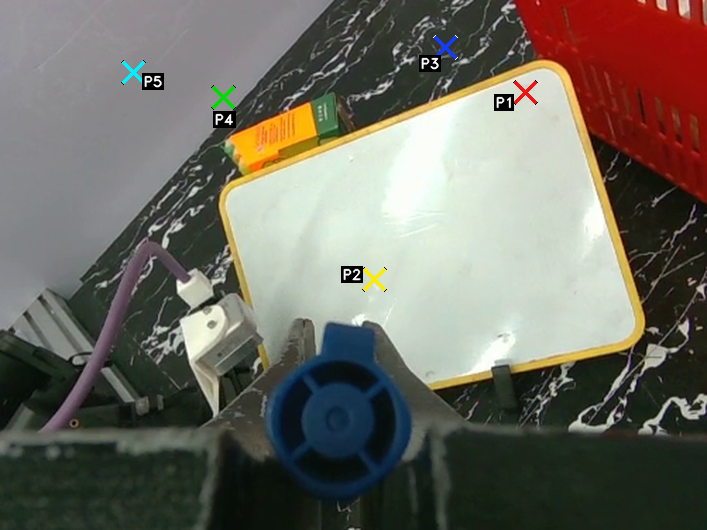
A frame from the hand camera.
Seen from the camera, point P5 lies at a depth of 76.8 centimeters.
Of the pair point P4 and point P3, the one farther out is point P4.
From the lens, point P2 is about 45.0 centimeters away.
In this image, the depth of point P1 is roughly 39.7 centimeters.
